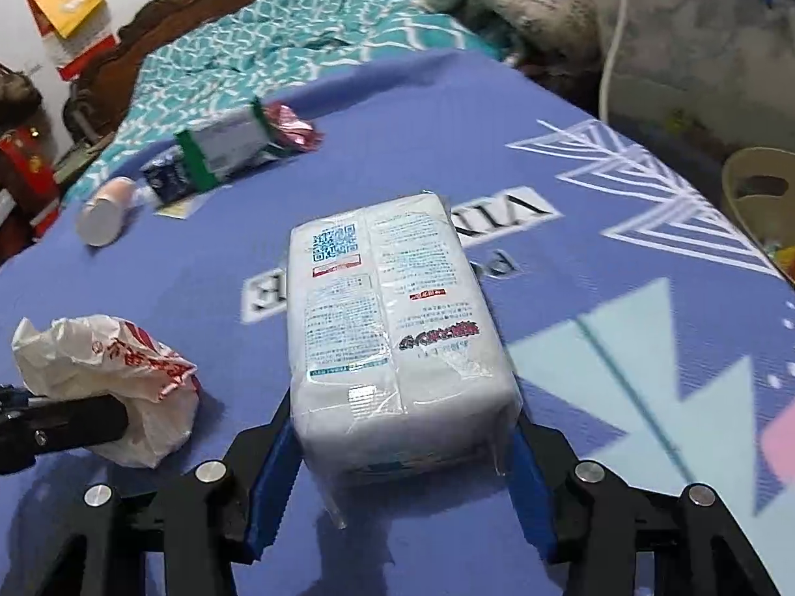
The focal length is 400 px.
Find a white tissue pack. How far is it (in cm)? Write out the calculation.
Pixel: (392, 330)
Opposite edges: (291, 377), (490, 312)
Span in the image = √((490 - 291)² + (377 - 312)²) = 209 px
Physical span ≈ 5.9 cm
Distance = focal length · physical span / span in the image = 400 · 5.9 / 209 = 11.3 cm
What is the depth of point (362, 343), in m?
0.110
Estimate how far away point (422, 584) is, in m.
0.096
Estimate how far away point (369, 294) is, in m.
0.122
